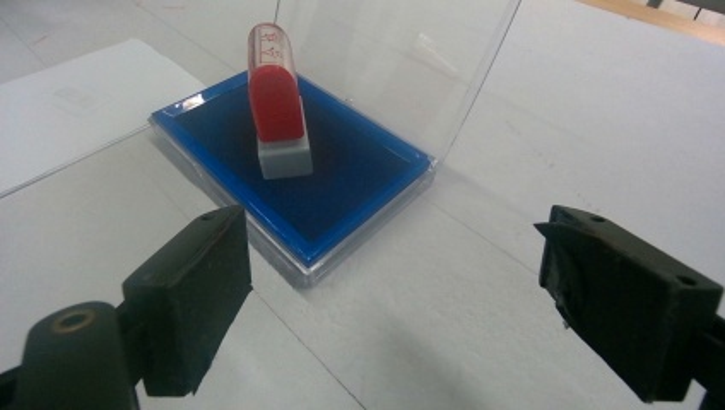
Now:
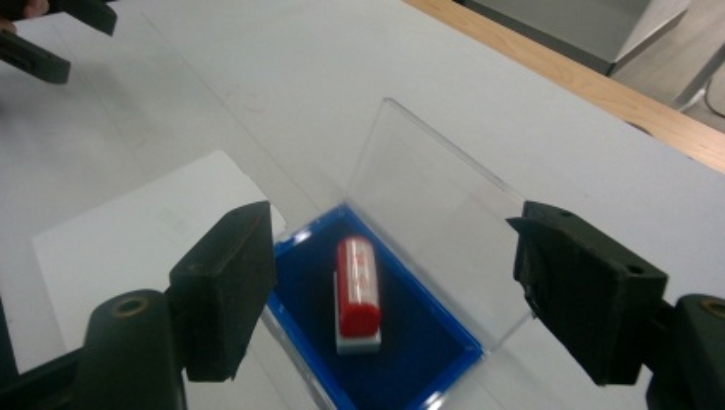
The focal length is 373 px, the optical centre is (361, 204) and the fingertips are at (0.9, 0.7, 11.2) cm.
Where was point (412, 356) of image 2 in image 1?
[351, 174]
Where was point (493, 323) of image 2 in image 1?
[440, 139]
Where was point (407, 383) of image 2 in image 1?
[346, 198]
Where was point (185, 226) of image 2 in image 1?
[91, 101]
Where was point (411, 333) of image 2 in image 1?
[348, 157]
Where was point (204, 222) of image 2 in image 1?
[114, 97]
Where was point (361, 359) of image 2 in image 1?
[291, 182]
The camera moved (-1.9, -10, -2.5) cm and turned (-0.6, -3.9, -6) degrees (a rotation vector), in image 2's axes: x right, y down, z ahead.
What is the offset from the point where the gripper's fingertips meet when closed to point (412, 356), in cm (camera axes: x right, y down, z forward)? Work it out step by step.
Same point in image 1: (351, 174)
Lens distortion: small
Without the rotation = (351, 174) rotated by (0.6, 3.9, 6) degrees = (380, 170)
Parallax in y = 170 - 356 = -186 px
Pixels from centre = 170 - 204 = -34 px
Depth = (focal length · move down - pixels from centre · move ahead) / parallax = (373 · (-10) - (-34) · (-2.5)) / (-186) = (-3730 - 85) / (-186) = -3815 / (-186) = 20.5 cm
Right of the camera = (x - centre x) · depth / focal length = (412 - 361) · 20.5 / 373 = 2.8 cm
Down from the camera = (y - centre y) · depth / focal length = (356 - 204) · 20.5 / 373 = 8.4 cm
From the fingertips = (right, down, depth) - fingertips = (2.8, 8.4, 20.5) - (0.9, 0.7, 11.2) = (1.9, 7.7, 9.3) cm
Would closing now pinch that exact spot? no
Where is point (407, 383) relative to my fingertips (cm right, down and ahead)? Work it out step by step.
Same point in image 1: (346, 198)
Lens distortion: small
Without the rotation = (346, 198) rotated by (0.6, 3.9, 6) degrees = (372, 194)
Parallax in y = 194 - 383 = -189 px
Pixels from centre = 194 - 204 = -10 px
Depth = (focal length · move down - pixels from centre · move ahead) / parallax = (373 · (-10) - (-10) · (-2.5)) / (-189) = (-3730 - 25) / (-189) = -3755 / (-189) = 19.9 cm
Right of the camera = (x - centre x) · depth / focal length = (407 - 361) · 19.9 / 373 = 2.5 cm
Down from the camera = (y - centre y) · depth / focal length = (383 - 204) · 19.9 / 373 = 9.5 cm
From the fingertips = (right, down, depth) - fingertips = (2.5, 9.5, 19.9) - (0.9, 0.7, 11.2) = (1.6, 8.8, 8.7) cm
Would closing now pinch that exact spot? no
